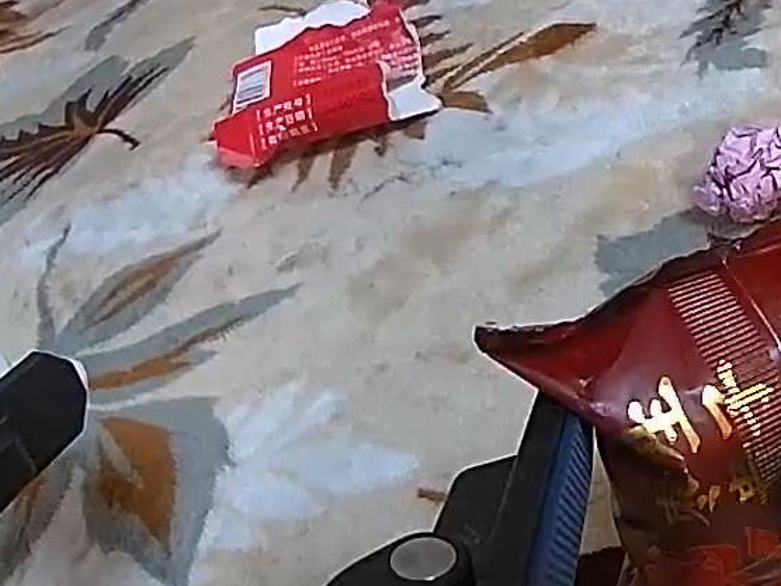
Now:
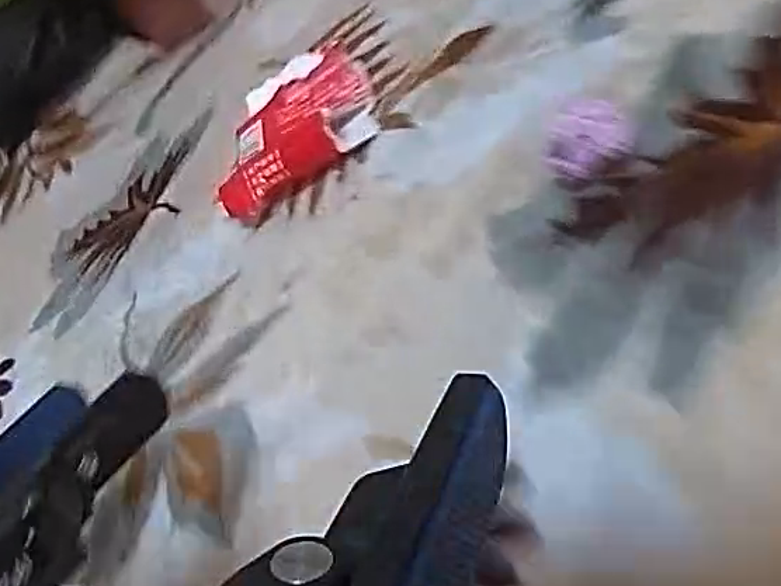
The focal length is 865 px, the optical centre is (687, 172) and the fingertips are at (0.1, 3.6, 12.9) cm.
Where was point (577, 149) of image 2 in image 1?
[754, 180]
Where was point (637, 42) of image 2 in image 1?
out of view
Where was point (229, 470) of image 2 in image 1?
[186, 485]
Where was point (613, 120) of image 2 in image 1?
out of view
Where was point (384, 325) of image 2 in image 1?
[438, 340]
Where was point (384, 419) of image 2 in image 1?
[442, 460]
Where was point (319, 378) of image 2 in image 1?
[337, 391]
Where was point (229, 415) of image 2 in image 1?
[190, 412]
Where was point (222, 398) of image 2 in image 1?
[180, 387]
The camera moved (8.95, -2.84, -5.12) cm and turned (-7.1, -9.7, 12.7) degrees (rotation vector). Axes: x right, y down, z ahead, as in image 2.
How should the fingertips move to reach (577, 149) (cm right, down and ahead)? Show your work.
Match in image 1: (754, 180)
Lens distortion: small
Without the rotation = (754, 180) rotated by (7.1, 9.7, -12.7) degrees = (893, 40)
Disparity in x = 893 - 577 = 316 px
Pixels from centre = 893 - 687 = 206 px
Depth = (focal length * move right - pixels from centre * move ahead) / disparity = (865 * 8.95 - 206 * (-5.12)) / 316 = (7741.75 - (-1054.72)) / 316 = 8796.47 / 316 = 27.8 cm
Right of the camera = (x - centre x) * depth / focal length = (577 - 687) * 27.8 / 865 = -3.5 cm
Down from the camera = (y - centre y) * depth / focal length = (149 - 172) * 27.8 / 865 = -0.7 cm
From the fingertips = (right, down, depth) - fingertips = (-3.5, -0.7, 27.8) - (0.1, 3.6, 12.9) = (-3.6, -4.3, 14.9) cm
Is that point where the fingertips would close? no
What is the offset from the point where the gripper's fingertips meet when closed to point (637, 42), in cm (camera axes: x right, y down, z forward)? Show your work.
Match in image 1: out of view, so can't triangulate
Depth by eye: about 33.5 cm
Right of the camera = (x - centre x) * depth / focal length = (637 - 687) * 33.5 / 865 = -1.9 cm
Down from the camera = (y - centre y) * depth / focal length = (42 - 172) * 33.5 / 865 = -5.0 cm
From the fingertips = (right, down, depth) - fingertips = (-1.9, -5.0, 33.5) - (0.1, 3.6, 12.9) = (-2.0, -8.6, 20.6) cm
Is that point where the fingertips would close? no
